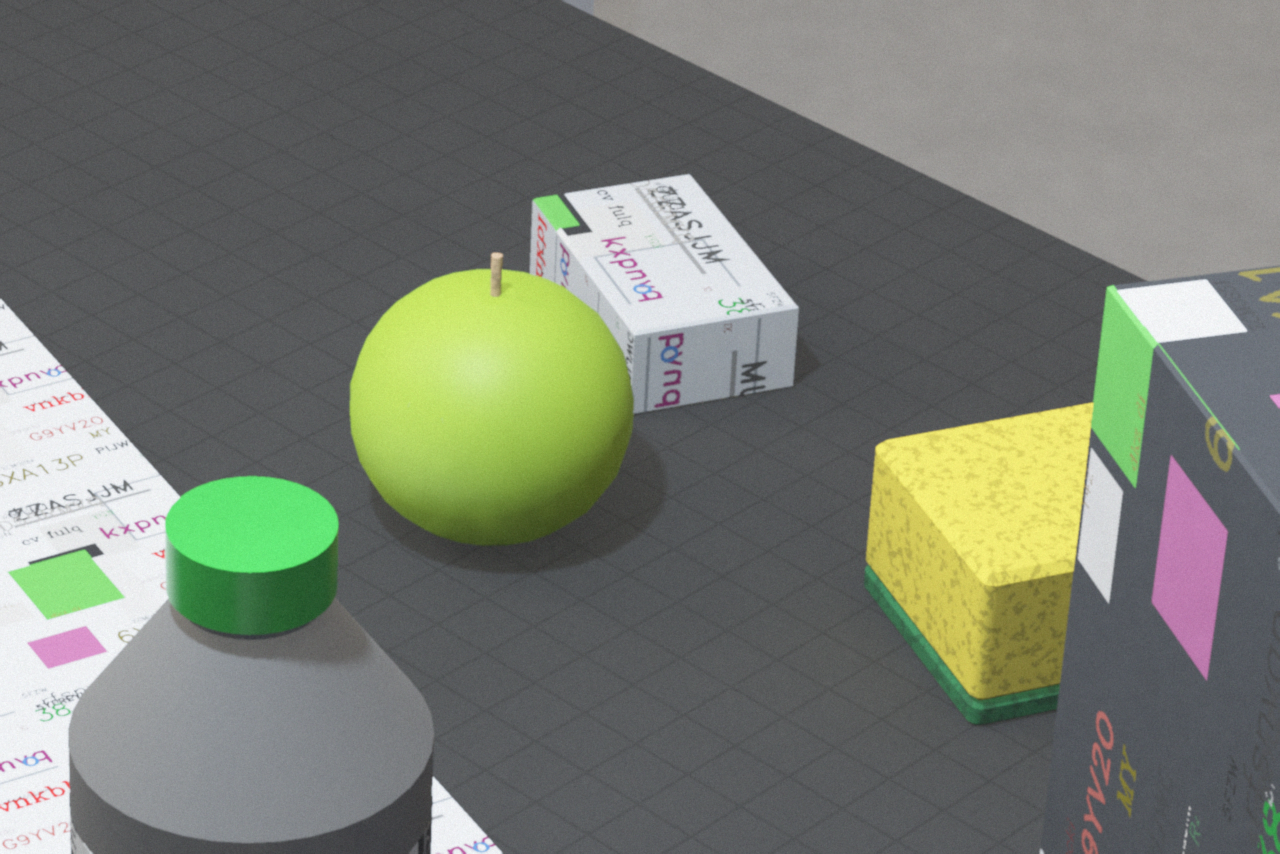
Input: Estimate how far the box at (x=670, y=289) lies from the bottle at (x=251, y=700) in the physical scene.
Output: 336 mm
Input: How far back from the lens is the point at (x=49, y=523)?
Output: 1038 mm
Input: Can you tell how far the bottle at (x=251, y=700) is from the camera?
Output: 776 mm
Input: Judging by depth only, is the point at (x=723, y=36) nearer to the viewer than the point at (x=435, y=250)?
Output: no
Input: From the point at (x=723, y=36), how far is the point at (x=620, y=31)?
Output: 1695 mm
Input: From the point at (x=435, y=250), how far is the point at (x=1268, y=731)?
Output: 436 mm
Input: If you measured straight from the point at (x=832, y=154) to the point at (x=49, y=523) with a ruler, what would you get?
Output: 269 mm
